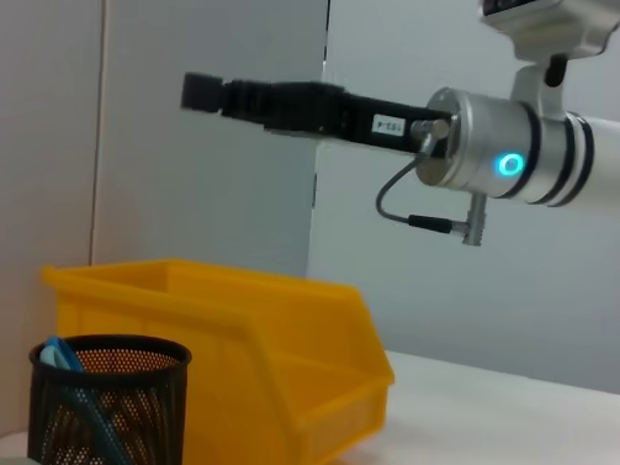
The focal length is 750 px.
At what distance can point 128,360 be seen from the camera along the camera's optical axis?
1.445 ft

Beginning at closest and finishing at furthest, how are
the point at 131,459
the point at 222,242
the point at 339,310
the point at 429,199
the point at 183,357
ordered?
the point at 131,459
the point at 183,357
the point at 339,310
the point at 222,242
the point at 429,199

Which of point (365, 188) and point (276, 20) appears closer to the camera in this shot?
point (276, 20)

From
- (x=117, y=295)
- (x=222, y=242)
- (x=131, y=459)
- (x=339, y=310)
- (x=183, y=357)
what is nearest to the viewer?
(x=131, y=459)

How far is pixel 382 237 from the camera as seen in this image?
939 millimetres

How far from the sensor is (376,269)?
3.098 feet

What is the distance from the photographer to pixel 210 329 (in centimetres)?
46.5

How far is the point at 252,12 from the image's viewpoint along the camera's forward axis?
777mm

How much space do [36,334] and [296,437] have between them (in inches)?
9.36

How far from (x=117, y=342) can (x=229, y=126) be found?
0.37m

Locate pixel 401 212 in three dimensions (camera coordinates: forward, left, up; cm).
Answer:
(93.1, -11.3, 2.5)

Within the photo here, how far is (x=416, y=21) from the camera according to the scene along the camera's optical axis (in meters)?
0.91

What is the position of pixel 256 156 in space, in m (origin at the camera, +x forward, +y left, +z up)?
(0.819, 0.058, 0.084)

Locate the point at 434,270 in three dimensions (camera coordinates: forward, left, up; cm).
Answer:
(92.9, -15.2, -4.7)

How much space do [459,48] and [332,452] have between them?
57.4 cm

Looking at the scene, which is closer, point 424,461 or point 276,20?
point 424,461

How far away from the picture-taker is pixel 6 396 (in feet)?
1.79

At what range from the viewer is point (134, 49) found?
62.3 cm

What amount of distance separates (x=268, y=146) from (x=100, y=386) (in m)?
0.51

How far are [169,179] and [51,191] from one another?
0.467 feet

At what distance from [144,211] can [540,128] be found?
346 millimetres

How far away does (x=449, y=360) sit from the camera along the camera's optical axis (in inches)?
36.81

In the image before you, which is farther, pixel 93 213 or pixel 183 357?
pixel 93 213
